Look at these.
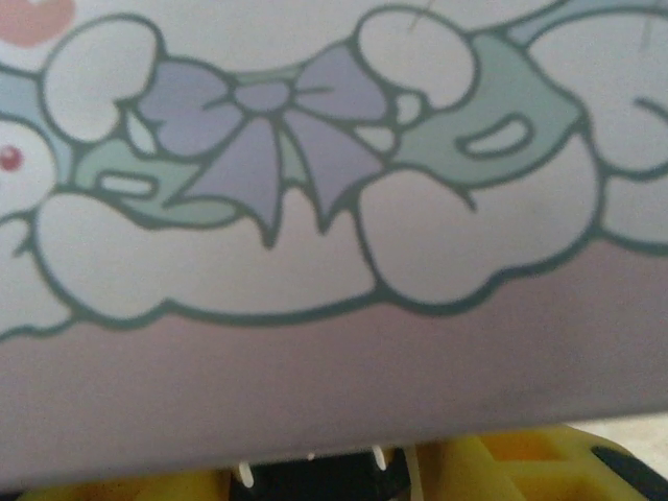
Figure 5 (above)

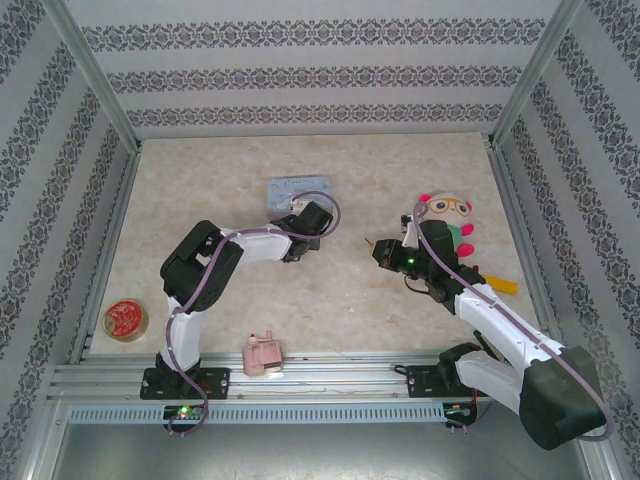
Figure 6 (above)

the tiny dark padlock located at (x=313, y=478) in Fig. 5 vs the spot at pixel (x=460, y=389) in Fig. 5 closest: the spot at pixel (x=460, y=389) in Fig. 5
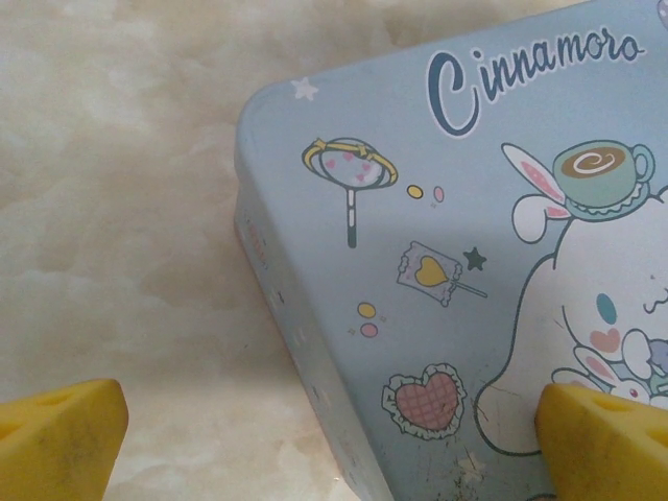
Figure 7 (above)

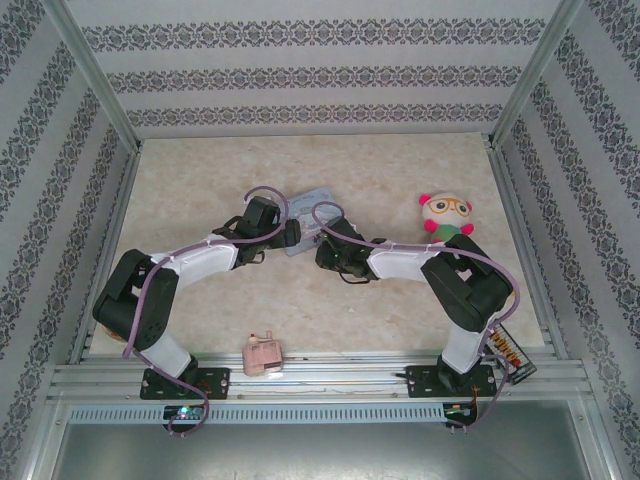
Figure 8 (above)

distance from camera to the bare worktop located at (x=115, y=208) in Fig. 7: 0.15 metres
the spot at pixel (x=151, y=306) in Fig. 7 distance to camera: 0.15 metres
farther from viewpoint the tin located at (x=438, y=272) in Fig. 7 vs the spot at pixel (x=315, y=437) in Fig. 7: the spot at pixel (x=315, y=437) in Fig. 7
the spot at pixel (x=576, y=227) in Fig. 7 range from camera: 0.11 metres
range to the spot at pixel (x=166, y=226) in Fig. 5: 0.05 metres
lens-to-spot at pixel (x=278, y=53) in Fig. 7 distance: 0.18 metres
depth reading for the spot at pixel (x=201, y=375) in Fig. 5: 0.05 metres
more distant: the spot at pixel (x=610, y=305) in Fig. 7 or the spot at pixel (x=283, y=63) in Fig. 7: the spot at pixel (x=283, y=63) in Fig. 7
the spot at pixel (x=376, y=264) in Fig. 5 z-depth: 0.05 metres
